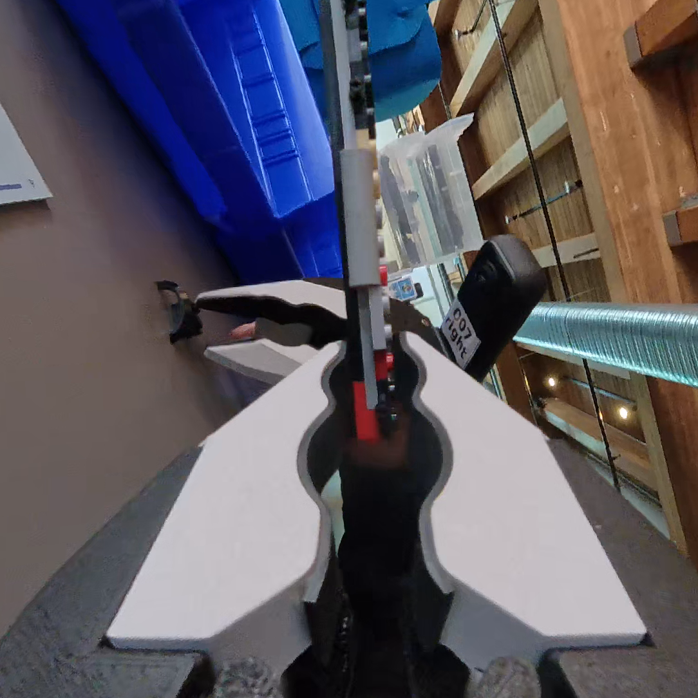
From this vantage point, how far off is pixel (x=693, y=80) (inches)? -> Around 136.7 inches
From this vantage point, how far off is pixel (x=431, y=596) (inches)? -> Around 2.7 inches
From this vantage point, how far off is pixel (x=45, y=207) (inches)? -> Around 7.1 inches
